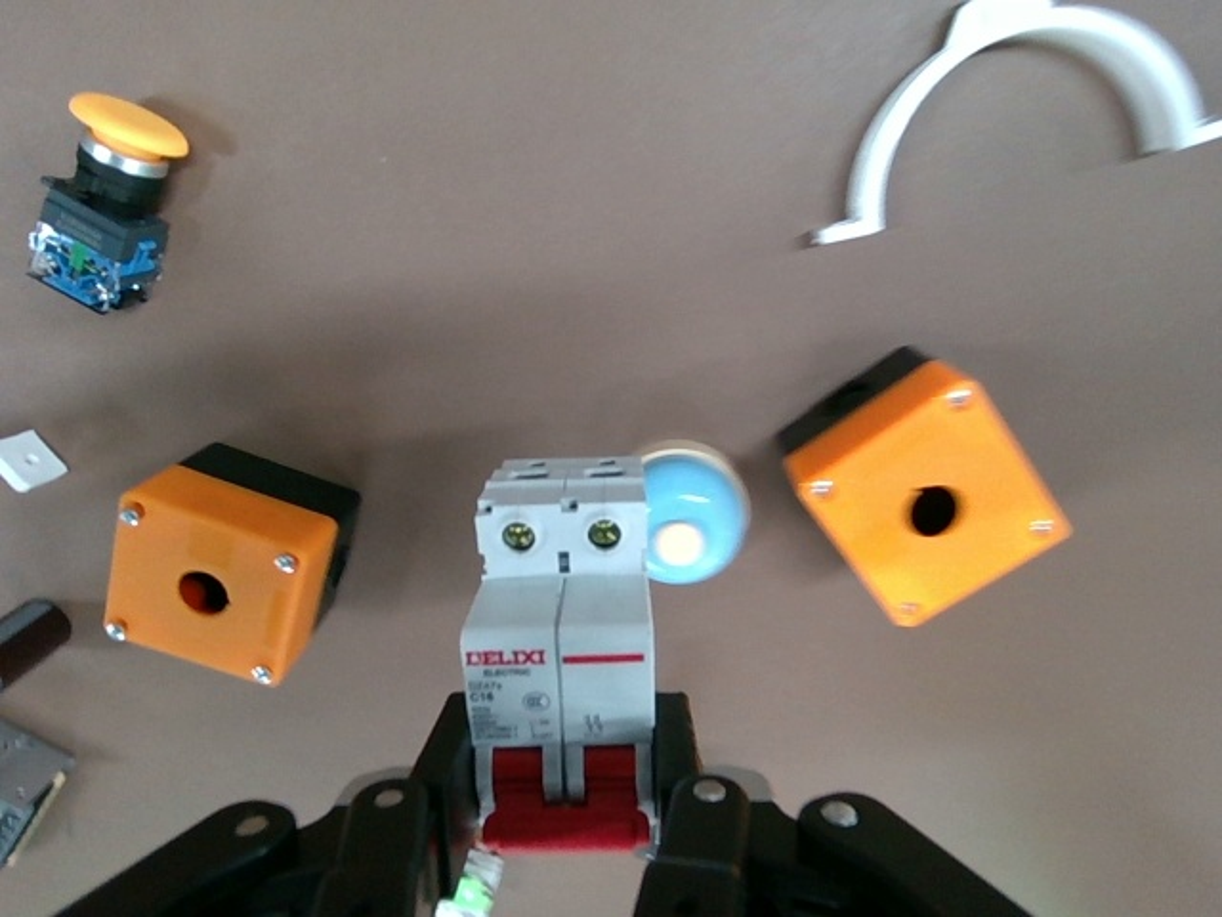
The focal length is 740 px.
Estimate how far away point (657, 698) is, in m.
0.152
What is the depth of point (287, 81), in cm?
29.4
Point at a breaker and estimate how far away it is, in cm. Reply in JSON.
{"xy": [564, 606], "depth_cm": 14.3}
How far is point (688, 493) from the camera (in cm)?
31.0
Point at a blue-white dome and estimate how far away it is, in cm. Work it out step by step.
Location: (692, 518)
Endpoints: (692, 441), (701, 579)
Size in pixels = √((701 − 692)² + (579 − 441)²) = 138 px
True size ≈ 6.1 cm
Depth = focal length × true size / size in pixels = 740 × 6.1 / 138 = 32.7 cm
